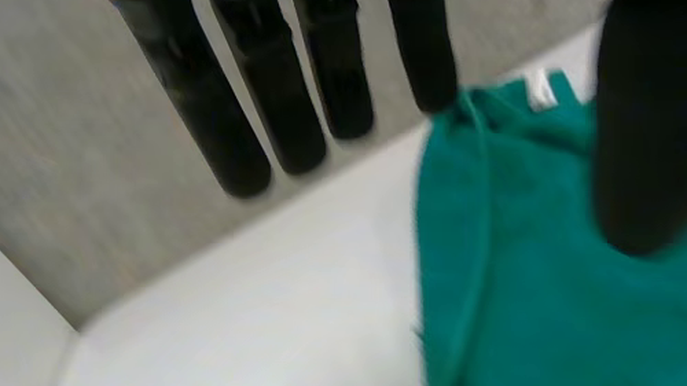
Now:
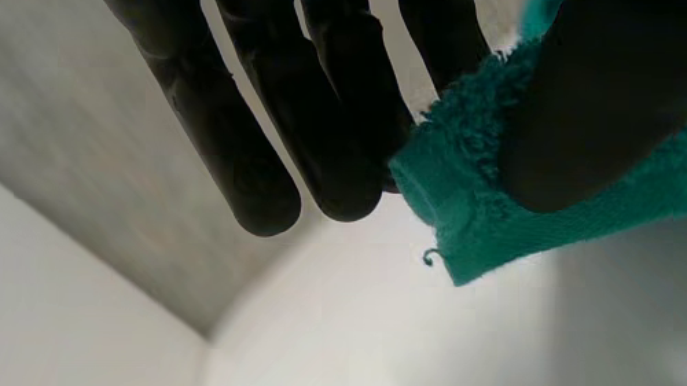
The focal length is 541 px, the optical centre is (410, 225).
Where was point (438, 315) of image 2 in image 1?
[289, 373]
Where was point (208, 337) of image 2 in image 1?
[78, 329]
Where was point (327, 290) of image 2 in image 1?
[205, 317]
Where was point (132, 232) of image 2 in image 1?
[26, 213]
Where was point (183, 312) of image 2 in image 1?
[59, 300]
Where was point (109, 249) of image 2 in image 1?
out of view
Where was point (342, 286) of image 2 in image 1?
[219, 318]
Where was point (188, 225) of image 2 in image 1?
[87, 219]
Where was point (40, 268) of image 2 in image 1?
out of view
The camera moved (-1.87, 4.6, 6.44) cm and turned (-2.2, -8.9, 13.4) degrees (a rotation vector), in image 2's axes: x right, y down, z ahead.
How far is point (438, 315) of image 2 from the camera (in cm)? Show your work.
Match in image 1: (289, 373)
Lens distortion: small
Without the rotation = (289, 373) rotated by (2.2, 8.9, -13.4) degrees = (409, 362)
Shift in y = 362 - 315 = 47 px
Pixels from centre = 362 - 225 = 137 px
Depth = (focal length * move down - pixels from centre * move ahead) / shift = (541 * 4.6 - 137 * 6.44) / 47 = (2488.6 - 882.28) / 47 = 1606.32 / 47 = 34.2 cm
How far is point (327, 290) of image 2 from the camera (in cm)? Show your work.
Match in image 1: (205, 317)
Lens distortion: small
Without the rotation = (205, 317) rotated by (2.2, 8.9, -13.4) degrees = (320, 326)
Shift in y = 326 - 290 = 36 px
Pixels from centre = 326 - 225 = 101 px
Depth = (focal length * move down - pixels from centre * move ahead) / shift = (541 * 4.6 - 101 * 6.44) / 36 = (2488.6 - 650.44) / 36 = 1838.16 / 36 = 51.1 cm
